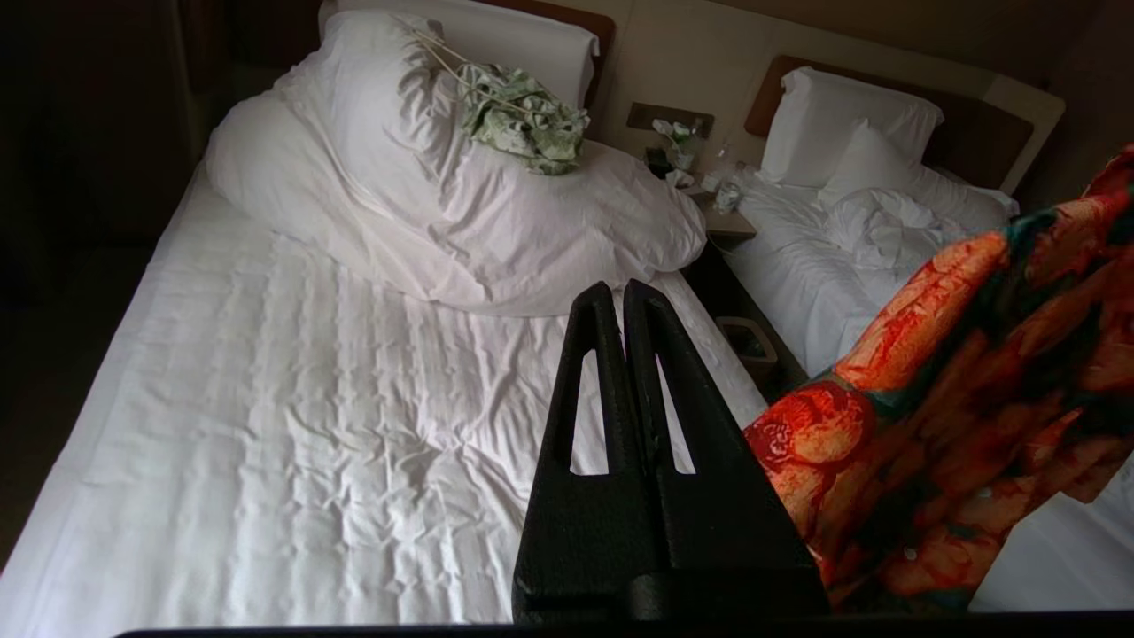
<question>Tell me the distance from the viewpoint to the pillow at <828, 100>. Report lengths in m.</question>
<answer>2.096 m from the camera.</answer>
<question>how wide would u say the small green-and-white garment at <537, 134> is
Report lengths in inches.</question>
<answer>About 10.4 in, judging by the image.</answer>
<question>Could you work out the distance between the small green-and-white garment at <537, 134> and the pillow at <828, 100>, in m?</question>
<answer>I'd say 1.482 m.</answer>
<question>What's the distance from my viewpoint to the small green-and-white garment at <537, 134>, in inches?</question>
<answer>Approximately 44.4 in.</answer>
